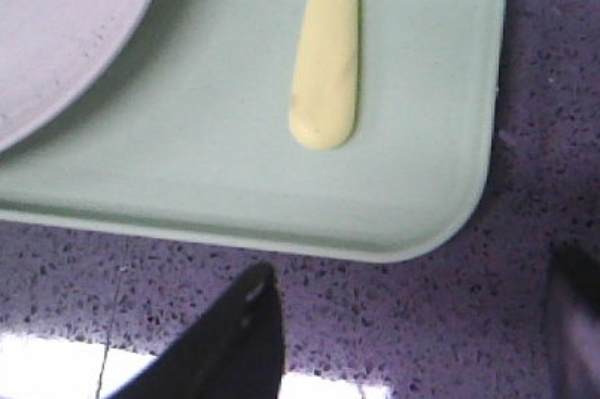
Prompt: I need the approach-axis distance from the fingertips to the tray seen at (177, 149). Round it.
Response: 5 inches

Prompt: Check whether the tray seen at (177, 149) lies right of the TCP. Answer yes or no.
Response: no

